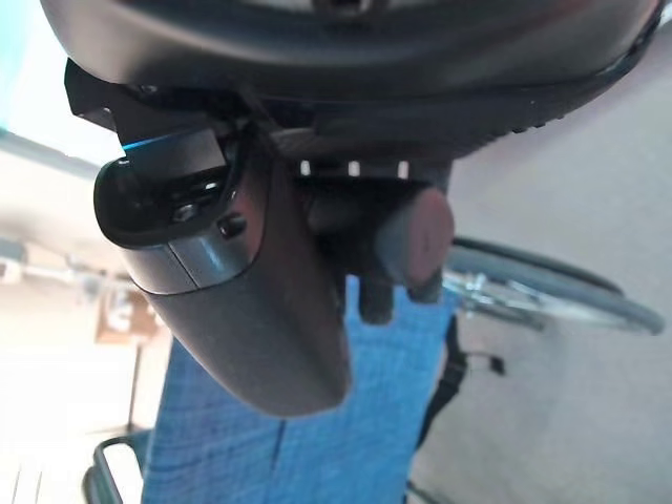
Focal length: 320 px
**Question:** which one is more distant pixel (523, 470) or pixel (356, 185)
**Answer:** pixel (523, 470)

**Question:** Identify whichever of pixel (600, 476) and pixel (560, 46) lies farther from the camera.
**Answer:** pixel (600, 476)

**Question:** Can you measure pixel (403, 181) to pixel (438, 208), in cm? Just the number.
**Answer:** 1.4

